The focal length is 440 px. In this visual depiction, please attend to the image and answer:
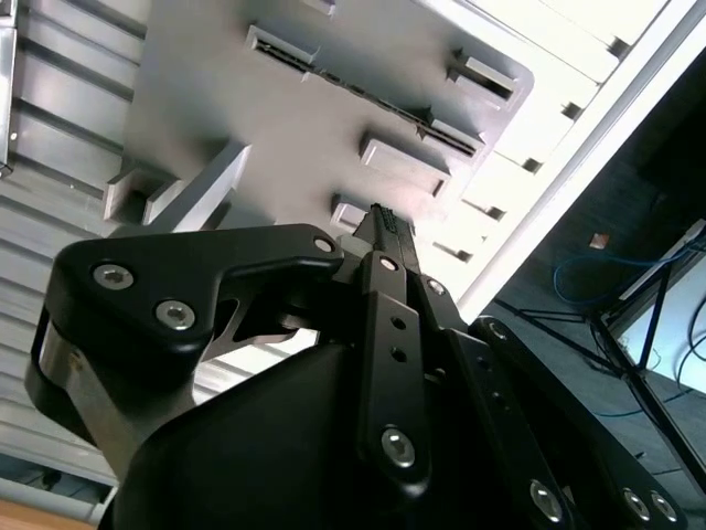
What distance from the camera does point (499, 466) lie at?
70 millimetres

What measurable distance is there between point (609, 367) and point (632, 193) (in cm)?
46.0

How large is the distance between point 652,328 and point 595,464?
120.0 cm

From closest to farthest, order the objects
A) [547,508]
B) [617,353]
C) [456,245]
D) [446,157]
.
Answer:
1. [547,508]
2. [446,157]
3. [456,245]
4. [617,353]

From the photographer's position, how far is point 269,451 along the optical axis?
0.064 metres

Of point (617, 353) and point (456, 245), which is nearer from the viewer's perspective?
point (456, 245)

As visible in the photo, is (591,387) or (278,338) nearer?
(278,338)

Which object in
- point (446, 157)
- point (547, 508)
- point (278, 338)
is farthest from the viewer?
point (446, 157)

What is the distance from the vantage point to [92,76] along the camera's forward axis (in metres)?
0.271

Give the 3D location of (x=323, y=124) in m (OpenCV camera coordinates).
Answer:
(-0.017, -0.086, 0.273)

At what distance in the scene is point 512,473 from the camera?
6.9 centimetres

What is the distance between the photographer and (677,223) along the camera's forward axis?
3.918 ft

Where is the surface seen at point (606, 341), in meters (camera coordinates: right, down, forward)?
(0.685, 0.216, 1.167)

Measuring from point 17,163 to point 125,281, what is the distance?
30.7 centimetres

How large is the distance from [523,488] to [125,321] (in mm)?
68

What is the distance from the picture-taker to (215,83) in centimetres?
26.4

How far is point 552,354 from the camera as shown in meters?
1.471

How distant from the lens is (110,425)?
71mm

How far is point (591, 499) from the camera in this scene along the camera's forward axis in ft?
0.269

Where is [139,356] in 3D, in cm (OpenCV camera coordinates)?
(-3.5, 1.6, 7.1)

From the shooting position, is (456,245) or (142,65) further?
(456,245)

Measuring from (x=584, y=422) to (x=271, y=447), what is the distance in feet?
0.235

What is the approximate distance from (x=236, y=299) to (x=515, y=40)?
0.772 feet
